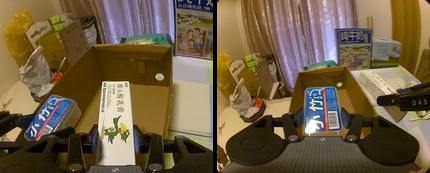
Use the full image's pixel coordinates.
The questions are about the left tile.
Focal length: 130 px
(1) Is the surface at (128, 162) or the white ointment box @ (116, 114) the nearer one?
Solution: The surface at (128, 162).
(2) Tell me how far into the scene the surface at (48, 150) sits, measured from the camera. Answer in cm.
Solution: 6.7 cm.
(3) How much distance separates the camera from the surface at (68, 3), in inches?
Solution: 58.1 in.
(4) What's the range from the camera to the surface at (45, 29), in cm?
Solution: 120.1 cm.
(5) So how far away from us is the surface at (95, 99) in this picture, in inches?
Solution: 15.1 in.
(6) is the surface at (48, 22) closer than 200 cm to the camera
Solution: Yes.
